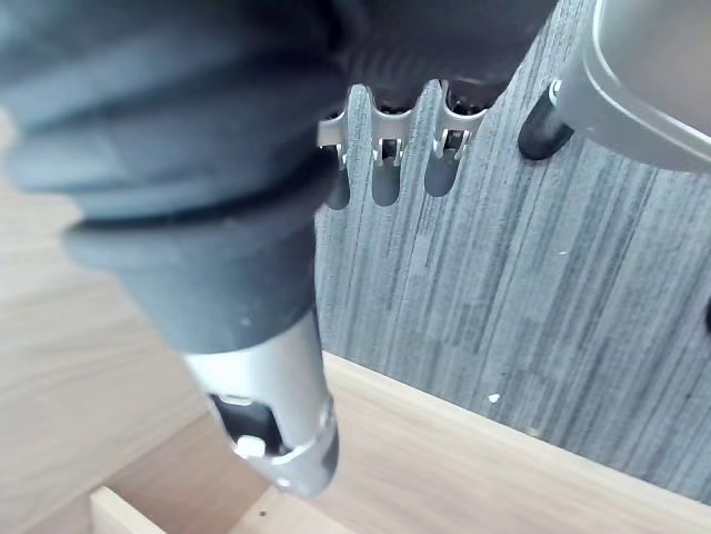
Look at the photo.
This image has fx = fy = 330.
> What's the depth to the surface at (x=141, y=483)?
Depth: 42.6 centimetres.
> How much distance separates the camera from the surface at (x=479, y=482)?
58.4 centimetres.
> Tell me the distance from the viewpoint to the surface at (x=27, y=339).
The camera is 30.5 centimetres from the surface at (x=27, y=339).
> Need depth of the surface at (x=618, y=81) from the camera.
Its depth is about 16.9 centimetres.
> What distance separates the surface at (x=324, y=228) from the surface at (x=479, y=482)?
roughly 54.0 centimetres
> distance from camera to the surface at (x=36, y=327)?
About 31.0 centimetres from the camera.
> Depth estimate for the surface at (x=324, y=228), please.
It's 68.0 centimetres away.
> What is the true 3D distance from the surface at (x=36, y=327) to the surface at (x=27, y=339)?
Around 1.2 centimetres.
